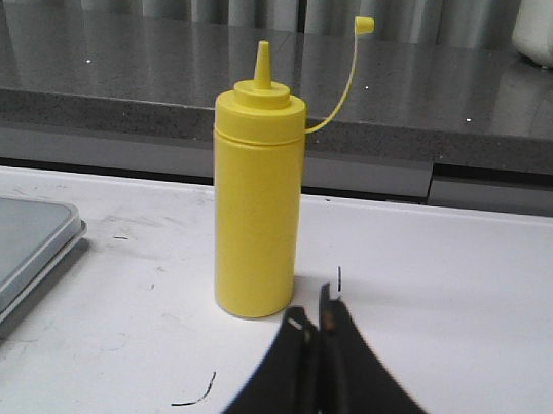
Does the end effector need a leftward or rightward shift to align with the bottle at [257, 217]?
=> left
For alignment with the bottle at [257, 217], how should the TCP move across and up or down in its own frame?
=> left by 4 cm; down by 6 cm
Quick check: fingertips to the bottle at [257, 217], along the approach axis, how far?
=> approximately 23 cm
